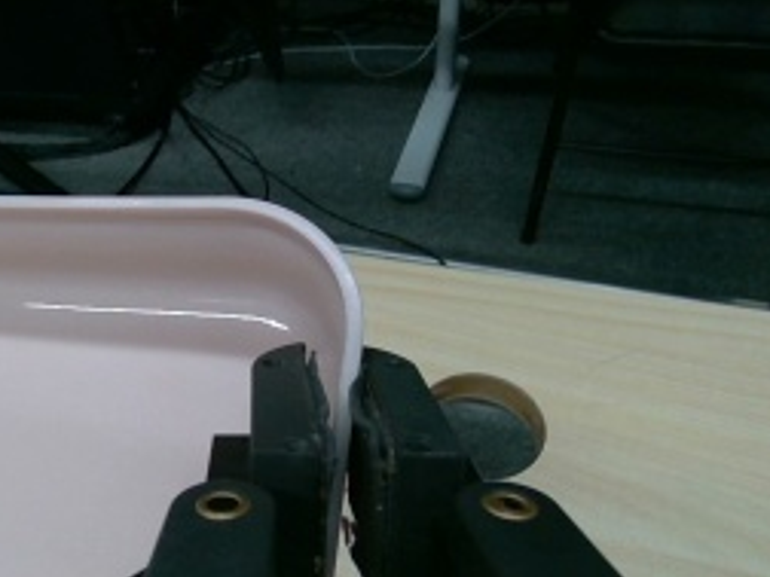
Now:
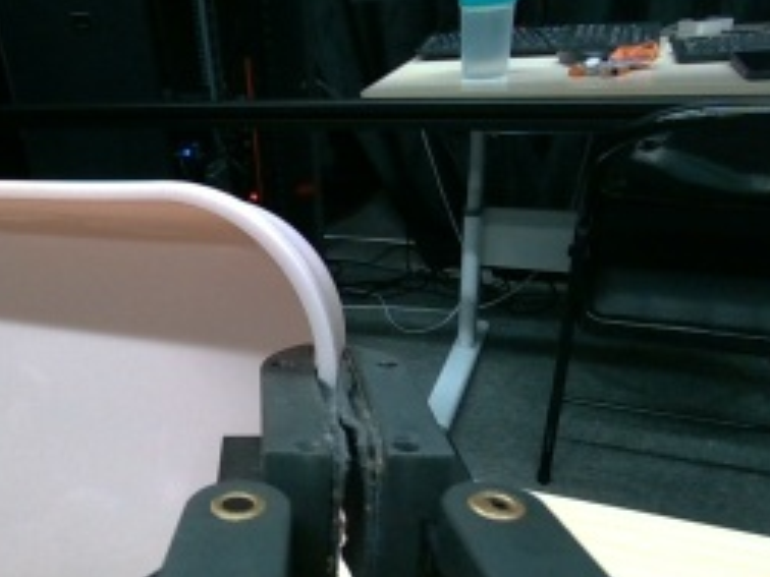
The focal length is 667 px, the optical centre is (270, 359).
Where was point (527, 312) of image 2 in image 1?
[513, 43]
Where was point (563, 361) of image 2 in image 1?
[562, 97]
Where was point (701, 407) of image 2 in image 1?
[704, 144]
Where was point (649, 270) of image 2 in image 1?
out of view
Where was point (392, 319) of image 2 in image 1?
[358, 62]
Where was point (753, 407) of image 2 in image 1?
[762, 140]
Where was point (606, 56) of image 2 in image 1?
out of view
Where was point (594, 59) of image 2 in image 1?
out of view
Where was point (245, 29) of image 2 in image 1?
out of view
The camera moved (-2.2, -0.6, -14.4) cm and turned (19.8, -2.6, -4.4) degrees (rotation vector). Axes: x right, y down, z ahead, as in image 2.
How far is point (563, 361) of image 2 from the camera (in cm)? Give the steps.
Same point in image 1: (562, 97)
Lens distortion: small
Corrected for the turn = (562, 97) rotated by (-19.8, 2.6, 4.4) degrees = (589, 360)
Disparity in x = 589 - 563 = 26 px
Pixels from centre = 589 - 270 = 319 px
Depth = (focal length * move right - pixels from centre * move ahead) / disparity = (667 * (-2.2) - 319 * (-14.4)) / 26 = (-1467.4 - (-4593.6)) / 26 = 3126.2 / 26 = 120.2 cm
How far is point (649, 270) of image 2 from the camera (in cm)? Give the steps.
Same point in image 1: out of view, so can't triangulate
Depth ≈ 108.9 cm
